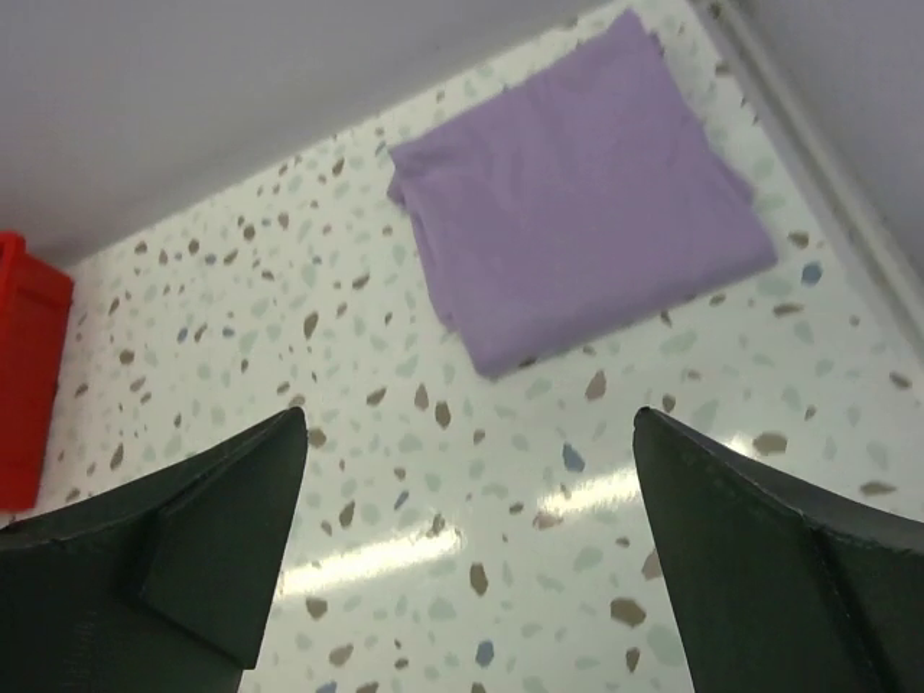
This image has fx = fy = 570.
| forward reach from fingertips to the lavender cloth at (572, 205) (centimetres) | 26.8 |
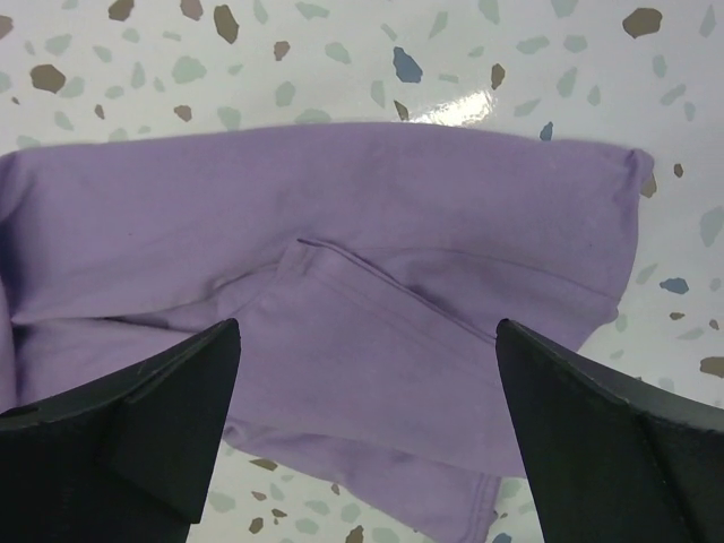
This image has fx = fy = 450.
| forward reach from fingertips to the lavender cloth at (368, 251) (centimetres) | 9.7 |
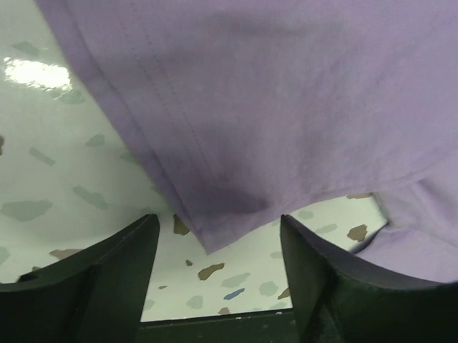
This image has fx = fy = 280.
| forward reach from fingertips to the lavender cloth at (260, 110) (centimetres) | 3.0 |
